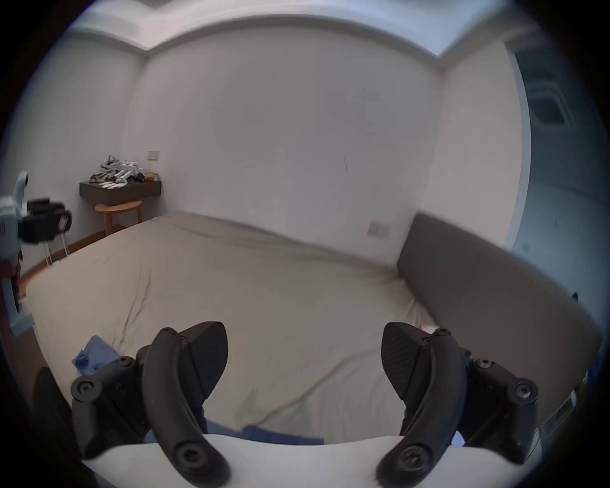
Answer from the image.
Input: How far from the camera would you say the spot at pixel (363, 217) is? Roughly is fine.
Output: ~4 feet.
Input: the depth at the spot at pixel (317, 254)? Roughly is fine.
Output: ~4 feet.
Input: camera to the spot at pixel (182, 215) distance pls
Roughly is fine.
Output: ~4 feet.
